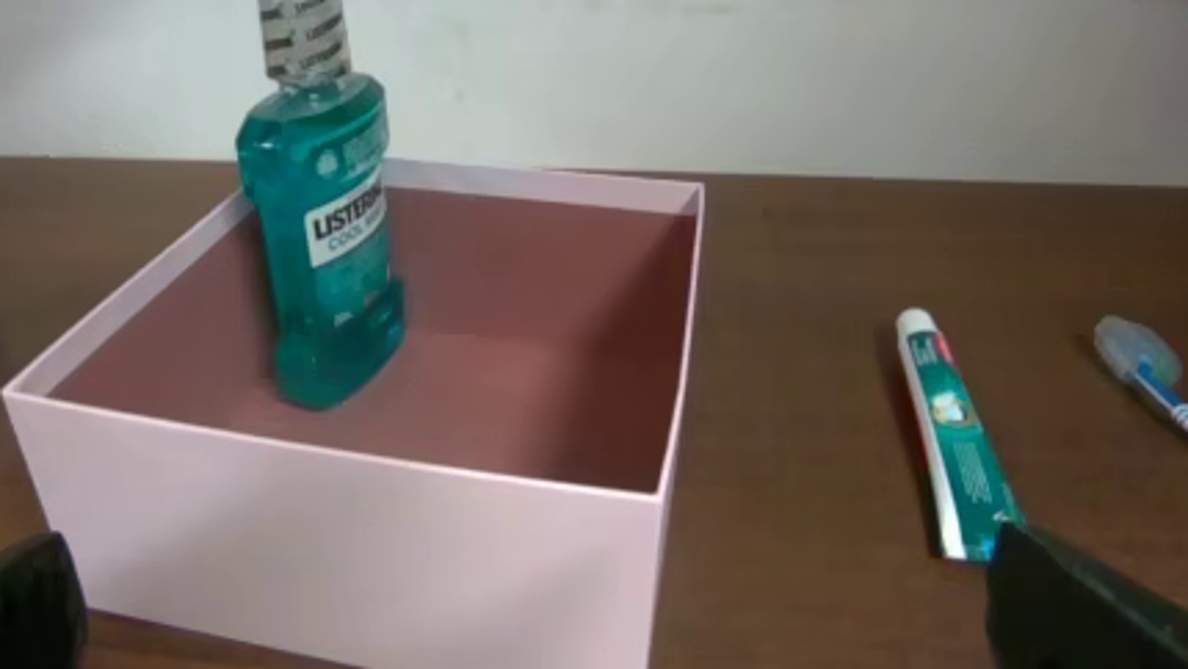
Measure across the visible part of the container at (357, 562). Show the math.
Physical size ≈ 23.5 cm
Opposite edges: (26, 368), (675, 455)
Apparent size = √((675 − 26)² + (455 − 368)²) = 655 px
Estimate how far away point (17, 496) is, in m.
0.351
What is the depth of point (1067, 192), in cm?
59.7
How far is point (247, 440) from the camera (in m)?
0.235
